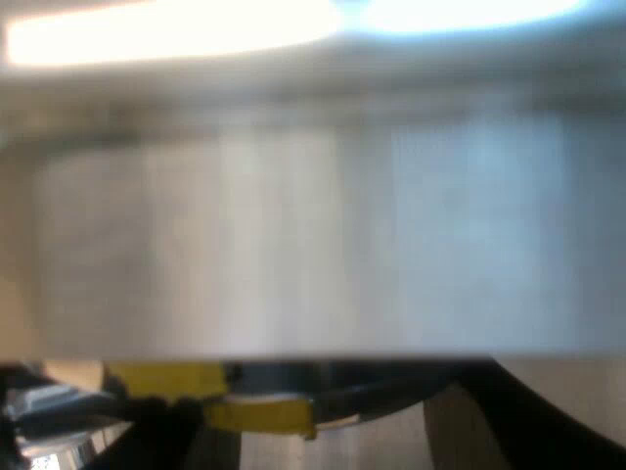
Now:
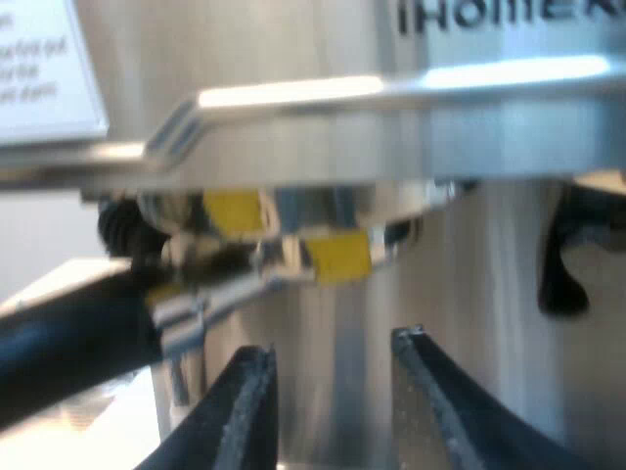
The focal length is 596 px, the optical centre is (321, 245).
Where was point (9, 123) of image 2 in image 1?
out of view
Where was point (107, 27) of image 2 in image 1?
out of view
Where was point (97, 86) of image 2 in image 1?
out of view
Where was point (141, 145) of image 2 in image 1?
out of view
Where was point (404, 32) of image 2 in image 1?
out of view
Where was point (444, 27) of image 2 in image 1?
out of view
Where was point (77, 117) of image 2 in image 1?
out of view
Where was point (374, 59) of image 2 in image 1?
out of view
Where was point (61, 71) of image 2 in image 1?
out of view
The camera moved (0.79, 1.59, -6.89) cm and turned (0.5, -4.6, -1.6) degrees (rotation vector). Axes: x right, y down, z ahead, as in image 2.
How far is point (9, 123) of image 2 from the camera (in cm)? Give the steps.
In image 1: out of view, so can't triangulate
Depth ~ 10.9 cm
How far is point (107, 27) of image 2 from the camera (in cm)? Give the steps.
In image 1: out of view, so can't triangulate
Depth ~ 9.8 cm
